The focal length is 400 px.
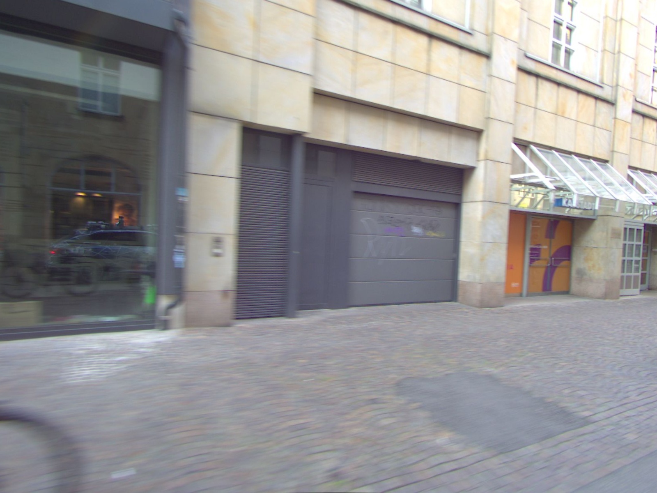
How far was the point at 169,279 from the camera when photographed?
5.81 m

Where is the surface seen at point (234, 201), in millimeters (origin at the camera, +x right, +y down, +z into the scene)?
(-1547, -707, 6709)

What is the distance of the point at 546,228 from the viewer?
11.9m

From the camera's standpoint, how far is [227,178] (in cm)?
624

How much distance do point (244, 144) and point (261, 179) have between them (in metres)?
0.62

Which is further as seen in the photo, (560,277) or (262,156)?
(560,277)

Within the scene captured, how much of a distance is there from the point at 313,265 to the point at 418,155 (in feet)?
10.6

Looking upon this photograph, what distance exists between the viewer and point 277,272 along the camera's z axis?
7.02 m

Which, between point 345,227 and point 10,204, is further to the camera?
point 10,204

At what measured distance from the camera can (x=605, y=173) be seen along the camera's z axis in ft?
35.6

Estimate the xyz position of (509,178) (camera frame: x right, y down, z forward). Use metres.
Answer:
(4.48, -1.62, 9.93)

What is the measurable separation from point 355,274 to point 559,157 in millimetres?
6224

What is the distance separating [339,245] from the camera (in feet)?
26.5

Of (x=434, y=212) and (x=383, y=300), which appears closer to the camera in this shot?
(x=383, y=300)

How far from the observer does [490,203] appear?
9.16 m

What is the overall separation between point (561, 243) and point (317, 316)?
915cm

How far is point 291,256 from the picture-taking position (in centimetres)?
705

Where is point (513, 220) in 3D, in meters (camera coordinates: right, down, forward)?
(5.16, -0.71, 11.17)

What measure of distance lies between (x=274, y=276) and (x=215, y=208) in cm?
155

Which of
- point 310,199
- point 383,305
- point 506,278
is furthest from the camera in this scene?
point 506,278

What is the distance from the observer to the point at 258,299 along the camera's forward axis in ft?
22.7

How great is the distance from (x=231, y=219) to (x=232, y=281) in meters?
1.03

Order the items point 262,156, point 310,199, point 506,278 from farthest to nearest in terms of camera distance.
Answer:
point 506,278 > point 310,199 > point 262,156
